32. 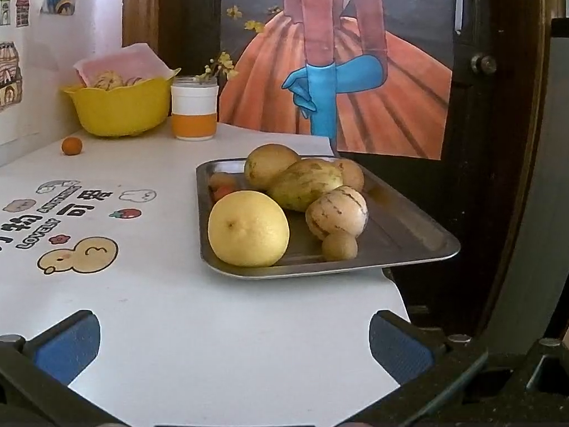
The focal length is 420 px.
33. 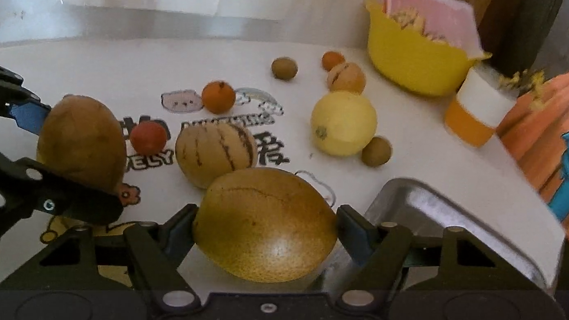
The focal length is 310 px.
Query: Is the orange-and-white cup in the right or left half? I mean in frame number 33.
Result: right
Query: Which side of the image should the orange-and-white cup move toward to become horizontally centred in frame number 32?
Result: right
